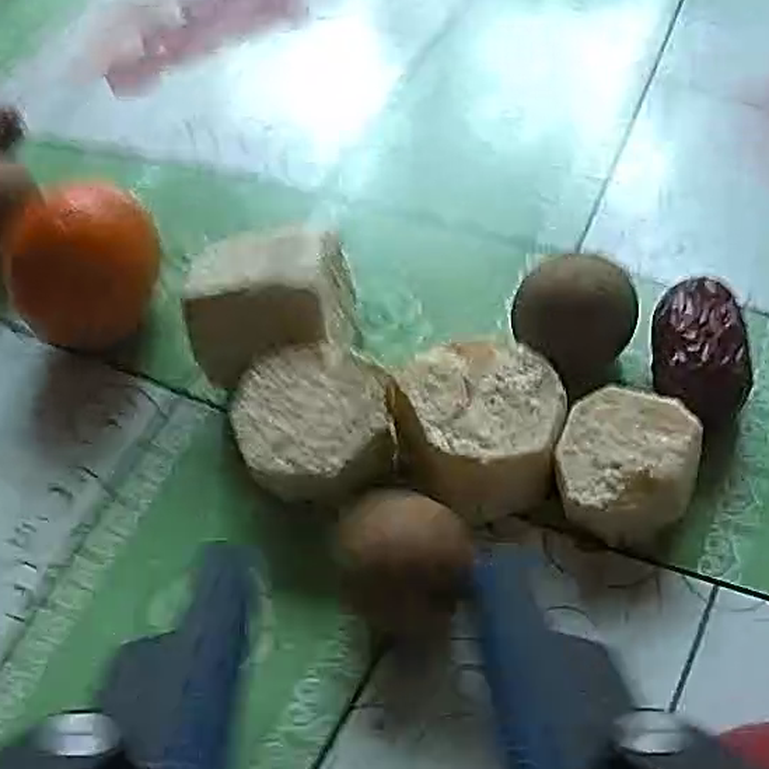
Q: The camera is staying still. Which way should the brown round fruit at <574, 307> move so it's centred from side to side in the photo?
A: left
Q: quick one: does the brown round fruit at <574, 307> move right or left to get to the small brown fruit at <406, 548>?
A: left
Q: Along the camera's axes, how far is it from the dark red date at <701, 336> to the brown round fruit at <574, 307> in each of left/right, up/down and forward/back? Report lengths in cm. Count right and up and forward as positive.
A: -2.2, +0.5, +0.6
